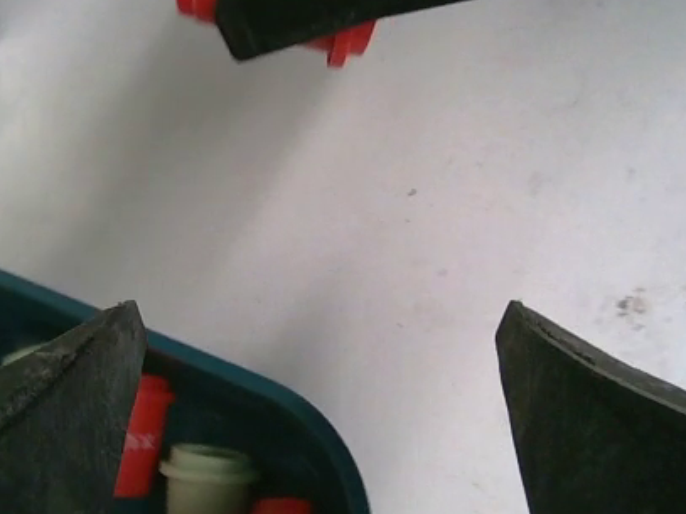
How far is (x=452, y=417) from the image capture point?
25.6 cm

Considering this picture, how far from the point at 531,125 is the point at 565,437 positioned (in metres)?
0.210

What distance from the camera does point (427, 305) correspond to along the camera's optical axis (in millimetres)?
272

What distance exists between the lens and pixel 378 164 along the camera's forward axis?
11.72 inches

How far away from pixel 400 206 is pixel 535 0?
0.401 feet

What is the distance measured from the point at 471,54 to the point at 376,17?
0.646 feet

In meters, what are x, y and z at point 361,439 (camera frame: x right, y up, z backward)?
(0.007, -0.070, -0.257)

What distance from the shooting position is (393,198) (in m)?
0.291

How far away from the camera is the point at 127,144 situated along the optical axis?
1.045 feet

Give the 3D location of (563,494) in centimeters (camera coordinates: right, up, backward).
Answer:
(3.5, -3.8, -10.8)

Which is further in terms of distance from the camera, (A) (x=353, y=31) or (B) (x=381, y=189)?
(B) (x=381, y=189)

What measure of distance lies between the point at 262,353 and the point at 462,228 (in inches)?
3.89

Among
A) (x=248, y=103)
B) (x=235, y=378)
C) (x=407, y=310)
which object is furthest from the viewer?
(x=248, y=103)

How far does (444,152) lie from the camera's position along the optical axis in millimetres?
296

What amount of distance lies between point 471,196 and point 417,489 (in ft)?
0.399

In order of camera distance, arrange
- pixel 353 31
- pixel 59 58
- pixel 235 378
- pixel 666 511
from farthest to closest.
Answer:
pixel 59 58, pixel 235 378, pixel 353 31, pixel 666 511

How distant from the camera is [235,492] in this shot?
0.227 meters

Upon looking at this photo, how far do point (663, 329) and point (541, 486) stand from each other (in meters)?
0.166

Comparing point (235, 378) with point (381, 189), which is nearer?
point (235, 378)

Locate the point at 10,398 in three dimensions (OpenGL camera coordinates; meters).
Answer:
(-0.045, -0.019, -0.085)

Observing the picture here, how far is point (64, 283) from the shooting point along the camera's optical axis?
0.296m

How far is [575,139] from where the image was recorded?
29.0 centimetres

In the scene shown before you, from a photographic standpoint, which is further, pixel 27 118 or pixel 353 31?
pixel 27 118
